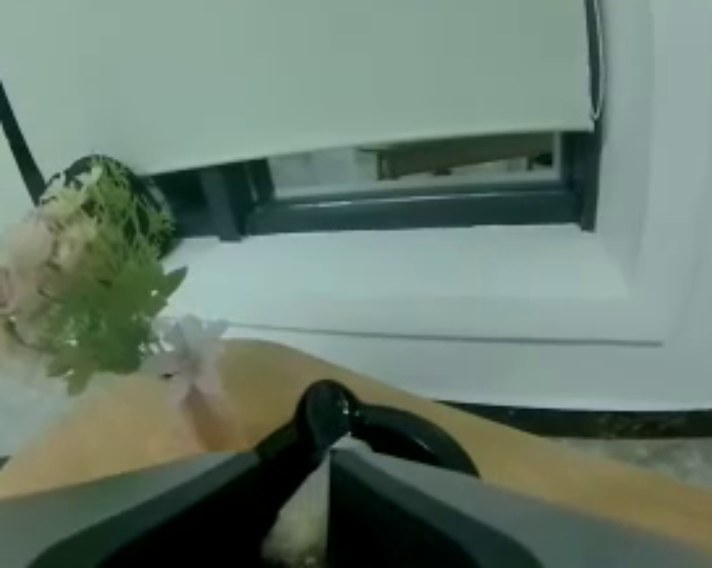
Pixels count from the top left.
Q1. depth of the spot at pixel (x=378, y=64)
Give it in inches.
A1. 27.5 inches, roughly.

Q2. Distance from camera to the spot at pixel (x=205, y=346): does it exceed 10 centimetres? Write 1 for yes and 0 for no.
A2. 1

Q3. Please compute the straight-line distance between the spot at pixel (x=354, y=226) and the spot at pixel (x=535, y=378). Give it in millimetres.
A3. It's about 564 millimetres.

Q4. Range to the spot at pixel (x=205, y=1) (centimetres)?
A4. I'd estimate 68.9 centimetres.

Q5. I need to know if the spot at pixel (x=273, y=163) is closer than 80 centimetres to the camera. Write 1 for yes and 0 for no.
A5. 0

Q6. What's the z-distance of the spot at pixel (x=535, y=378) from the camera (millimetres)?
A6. It's roughly 769 millimetres from the lens.

